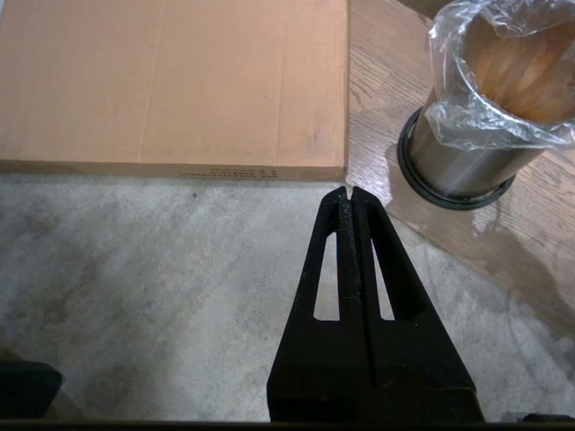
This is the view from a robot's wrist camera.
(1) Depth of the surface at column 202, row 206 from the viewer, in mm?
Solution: Roughly 777 mm from the viewpoint.
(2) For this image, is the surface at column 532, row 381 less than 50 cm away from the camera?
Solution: No.
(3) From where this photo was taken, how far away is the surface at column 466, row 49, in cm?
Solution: 50.0 cm, roughly.
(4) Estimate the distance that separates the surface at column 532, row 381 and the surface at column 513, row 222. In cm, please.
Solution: Looks like 28.2 cm.
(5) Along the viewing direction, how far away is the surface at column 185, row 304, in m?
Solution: About 0.734 m.
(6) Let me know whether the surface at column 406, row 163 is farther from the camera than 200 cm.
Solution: No.
